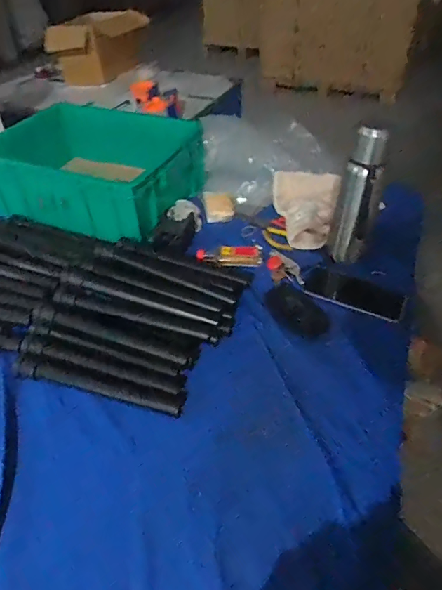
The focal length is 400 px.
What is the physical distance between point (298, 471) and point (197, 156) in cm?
69.4

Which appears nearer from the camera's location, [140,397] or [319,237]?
[140,397]

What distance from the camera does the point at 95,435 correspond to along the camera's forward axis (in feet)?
1.719

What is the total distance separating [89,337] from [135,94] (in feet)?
3.304

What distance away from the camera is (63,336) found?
24.16 inches

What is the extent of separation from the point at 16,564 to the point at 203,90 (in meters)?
1.575

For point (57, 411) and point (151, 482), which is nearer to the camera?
point (151, 482)

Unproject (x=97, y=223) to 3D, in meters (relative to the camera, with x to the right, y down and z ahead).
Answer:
(-0.242, -0.141, 0.792)

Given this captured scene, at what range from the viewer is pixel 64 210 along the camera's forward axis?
2.668ft

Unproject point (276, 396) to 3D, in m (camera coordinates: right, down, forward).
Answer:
(0.076, 0.138, 0.550)

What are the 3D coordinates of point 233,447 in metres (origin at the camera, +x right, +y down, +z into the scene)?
(0.015, 0.189, 0.505)

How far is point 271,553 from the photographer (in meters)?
0.422

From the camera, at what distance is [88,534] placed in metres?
0.446

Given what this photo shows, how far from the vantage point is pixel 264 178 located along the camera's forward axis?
91.8cm

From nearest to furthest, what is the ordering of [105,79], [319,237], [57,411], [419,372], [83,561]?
[83,561] → [57,411] → [319,237] → [419,372] → [105,79]

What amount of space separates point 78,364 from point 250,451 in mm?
274

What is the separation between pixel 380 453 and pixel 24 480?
1.439ft

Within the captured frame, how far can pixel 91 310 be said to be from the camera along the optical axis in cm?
62.0

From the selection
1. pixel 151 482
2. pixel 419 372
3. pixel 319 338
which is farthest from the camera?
pixel 419 372

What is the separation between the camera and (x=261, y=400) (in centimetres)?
54.8

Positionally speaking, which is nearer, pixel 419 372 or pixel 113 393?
pixel 113 393

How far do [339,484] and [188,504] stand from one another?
176 millimetres

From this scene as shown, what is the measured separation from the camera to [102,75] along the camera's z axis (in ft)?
5.326
